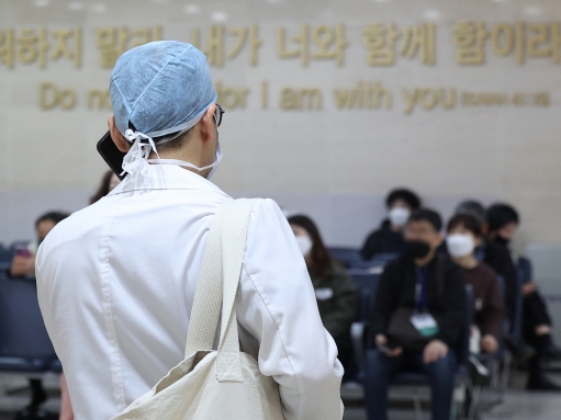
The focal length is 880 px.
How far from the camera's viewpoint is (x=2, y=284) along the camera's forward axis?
20.8ft

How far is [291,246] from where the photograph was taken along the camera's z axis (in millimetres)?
1485

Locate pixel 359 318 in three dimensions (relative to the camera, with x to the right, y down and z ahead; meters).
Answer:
(0.54, 0.75, 6.07)

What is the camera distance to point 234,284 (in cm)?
142

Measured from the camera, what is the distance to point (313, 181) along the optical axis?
9678 mm

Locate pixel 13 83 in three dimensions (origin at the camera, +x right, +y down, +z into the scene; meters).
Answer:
(-3.02, -1.43, 9.88)

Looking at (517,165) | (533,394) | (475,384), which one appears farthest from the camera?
(517,165)

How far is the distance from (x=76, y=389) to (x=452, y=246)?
5.36m

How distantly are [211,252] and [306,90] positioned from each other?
829 cm

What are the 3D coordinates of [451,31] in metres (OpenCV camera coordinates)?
(1.82, -1.90, 9.43)

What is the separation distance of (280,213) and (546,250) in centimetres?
795

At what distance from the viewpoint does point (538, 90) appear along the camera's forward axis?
9377 mm

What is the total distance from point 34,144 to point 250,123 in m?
2.47

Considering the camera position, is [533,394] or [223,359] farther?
[533,394]

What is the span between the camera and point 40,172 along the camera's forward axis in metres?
9.88

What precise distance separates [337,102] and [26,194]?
11.9ft

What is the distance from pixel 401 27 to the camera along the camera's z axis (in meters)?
9.45

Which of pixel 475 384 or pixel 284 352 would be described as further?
pixel 475 384

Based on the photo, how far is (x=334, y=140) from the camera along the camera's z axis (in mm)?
9645

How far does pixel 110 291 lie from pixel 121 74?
0.43 meters

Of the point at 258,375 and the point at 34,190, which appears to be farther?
the point at 34,190

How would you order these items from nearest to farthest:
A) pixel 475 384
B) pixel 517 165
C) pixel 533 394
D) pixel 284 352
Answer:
pixel 284 352 → pixel 475 384 → pixel 533 394 → pixel 517 165

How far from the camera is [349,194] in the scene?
965 centimetres
